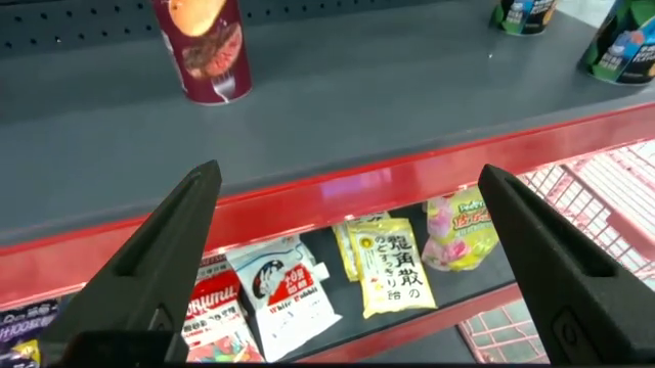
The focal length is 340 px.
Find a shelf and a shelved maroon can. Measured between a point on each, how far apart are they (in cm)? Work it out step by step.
Shelf: pixel (357, 189), depth ≈ 25.5 cm
Shelved maroon can: pixel (210, 51), depth ≈ 27.6 cm
Difference across the image ≈ 16.5 cm
Depth difference = 27.6 − 25.5 = 2.1 cm
Total distance = √(difference across the image² + depth difference²) = √(16.5² + 2.1²) = 16.6 cm
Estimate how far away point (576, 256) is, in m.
0.09
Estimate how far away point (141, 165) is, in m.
0.26
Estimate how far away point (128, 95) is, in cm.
32.9
